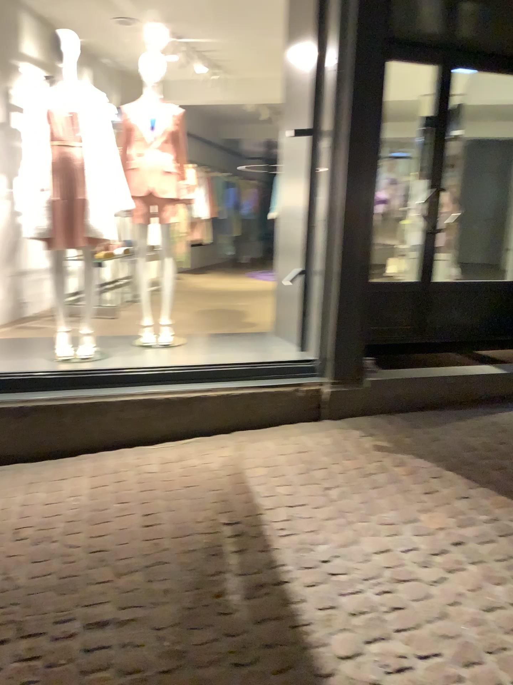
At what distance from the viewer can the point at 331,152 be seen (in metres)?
3.53

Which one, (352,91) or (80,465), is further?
(352,91)

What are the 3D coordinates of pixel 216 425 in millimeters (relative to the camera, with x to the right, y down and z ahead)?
(-233, 541, 3391)

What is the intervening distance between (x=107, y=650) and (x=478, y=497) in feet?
5.51

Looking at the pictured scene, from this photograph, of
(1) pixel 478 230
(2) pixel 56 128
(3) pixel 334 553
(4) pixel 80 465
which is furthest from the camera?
(1) pixel 478 230

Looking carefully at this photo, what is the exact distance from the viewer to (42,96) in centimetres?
330

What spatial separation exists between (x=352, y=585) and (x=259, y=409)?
5.04 feet

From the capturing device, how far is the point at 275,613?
6.22 feet

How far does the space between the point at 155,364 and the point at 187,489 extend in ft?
3.07

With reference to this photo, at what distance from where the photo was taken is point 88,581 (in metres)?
2.08

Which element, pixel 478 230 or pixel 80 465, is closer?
pixel 80 465

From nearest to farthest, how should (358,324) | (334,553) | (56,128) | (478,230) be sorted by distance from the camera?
1. (334,553)
2. (56,128)
3. (358,324)
4. (478,230)

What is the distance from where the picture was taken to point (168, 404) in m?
3.27

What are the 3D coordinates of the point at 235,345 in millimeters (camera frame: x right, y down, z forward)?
(-151, 76, 4215)

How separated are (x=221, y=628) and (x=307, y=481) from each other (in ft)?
3.40

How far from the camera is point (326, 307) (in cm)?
358

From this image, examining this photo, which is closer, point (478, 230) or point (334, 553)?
point (334, 553)

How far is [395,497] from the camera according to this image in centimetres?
259

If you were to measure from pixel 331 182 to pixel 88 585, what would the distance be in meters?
2.61

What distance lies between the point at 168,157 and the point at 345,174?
3.73 ft

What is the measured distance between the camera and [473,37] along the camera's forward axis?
3.73 meters

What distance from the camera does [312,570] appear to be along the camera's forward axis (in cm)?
210

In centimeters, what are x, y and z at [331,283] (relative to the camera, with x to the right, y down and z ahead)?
(48, -32, 356)
